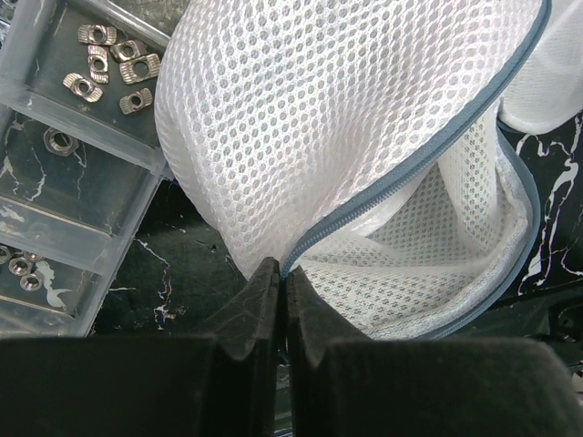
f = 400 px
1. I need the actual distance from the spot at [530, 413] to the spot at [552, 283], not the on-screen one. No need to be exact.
366 mm
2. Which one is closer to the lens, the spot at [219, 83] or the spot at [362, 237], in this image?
The spot at [219, 83]
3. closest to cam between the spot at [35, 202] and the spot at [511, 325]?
The spot at [35, 202]
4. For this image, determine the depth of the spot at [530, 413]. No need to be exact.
30 mm
